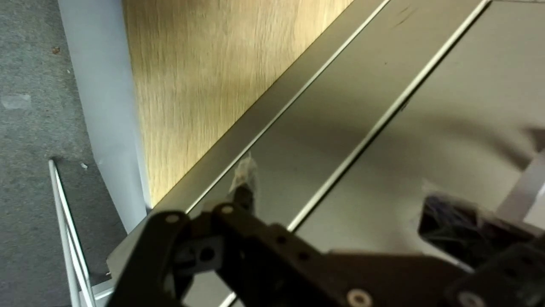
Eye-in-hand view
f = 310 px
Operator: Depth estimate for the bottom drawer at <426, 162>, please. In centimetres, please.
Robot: 18.8 centimetres
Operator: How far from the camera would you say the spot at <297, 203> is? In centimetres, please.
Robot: 20.7 centimetres
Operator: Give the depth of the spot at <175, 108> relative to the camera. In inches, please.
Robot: 10.4 inches
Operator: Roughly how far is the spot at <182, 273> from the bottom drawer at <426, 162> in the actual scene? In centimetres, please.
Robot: 15.1 centimetres
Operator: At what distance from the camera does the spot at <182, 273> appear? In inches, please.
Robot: 4.3 inches
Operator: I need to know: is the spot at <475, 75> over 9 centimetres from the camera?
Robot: Yes
